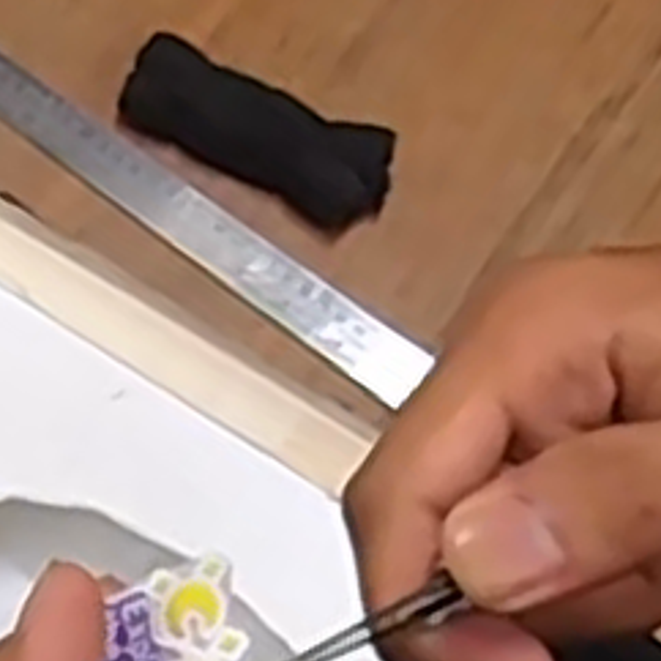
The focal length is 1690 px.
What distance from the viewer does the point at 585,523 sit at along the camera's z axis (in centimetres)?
27.3

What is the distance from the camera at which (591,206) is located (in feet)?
2.66

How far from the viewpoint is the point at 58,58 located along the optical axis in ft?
2.66

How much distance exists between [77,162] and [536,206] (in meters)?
0.22

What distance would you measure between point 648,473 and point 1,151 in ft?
1.80

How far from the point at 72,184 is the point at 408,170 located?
0.523 ft

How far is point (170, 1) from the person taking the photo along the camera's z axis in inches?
32.51

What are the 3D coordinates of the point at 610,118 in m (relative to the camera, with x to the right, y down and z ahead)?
(0.133, -0.102, 0.821)

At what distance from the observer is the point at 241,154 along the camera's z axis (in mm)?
783

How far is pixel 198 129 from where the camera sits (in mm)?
777

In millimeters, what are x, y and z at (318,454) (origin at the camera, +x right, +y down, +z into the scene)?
(-4, 41, 568)

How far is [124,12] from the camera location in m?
0.82

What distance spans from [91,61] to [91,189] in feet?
0.25

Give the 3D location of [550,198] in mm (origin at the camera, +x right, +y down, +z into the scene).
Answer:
(103, -63, 811)

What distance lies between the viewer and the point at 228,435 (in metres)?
0.57

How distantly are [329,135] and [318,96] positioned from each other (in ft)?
0.12

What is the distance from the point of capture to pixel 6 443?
1.833ft

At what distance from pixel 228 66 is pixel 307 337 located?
0.14 metres
